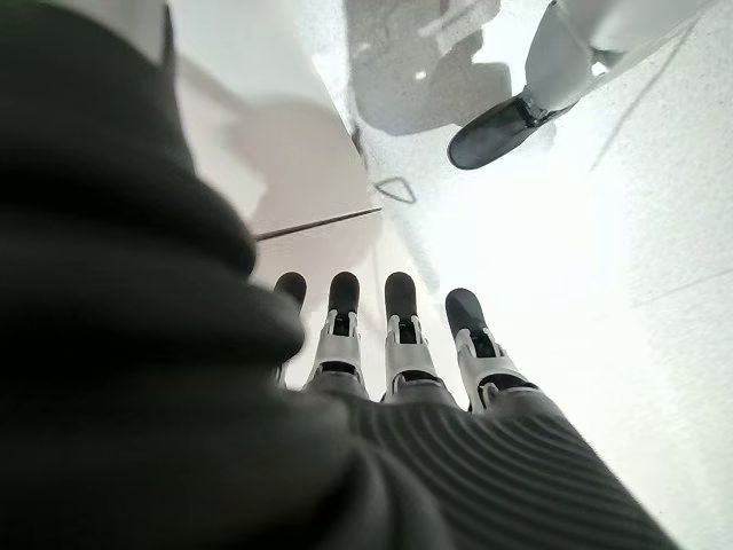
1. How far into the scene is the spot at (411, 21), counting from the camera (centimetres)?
50.1 cm
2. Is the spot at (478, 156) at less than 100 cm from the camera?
yes
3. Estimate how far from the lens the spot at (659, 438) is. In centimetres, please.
53.7 cm
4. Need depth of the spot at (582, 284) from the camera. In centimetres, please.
52.0 cm
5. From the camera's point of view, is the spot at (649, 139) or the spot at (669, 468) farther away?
the spot at (669, 468)
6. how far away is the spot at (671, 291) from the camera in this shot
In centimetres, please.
48.7 cm
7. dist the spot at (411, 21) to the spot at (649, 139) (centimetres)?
36.7 cm
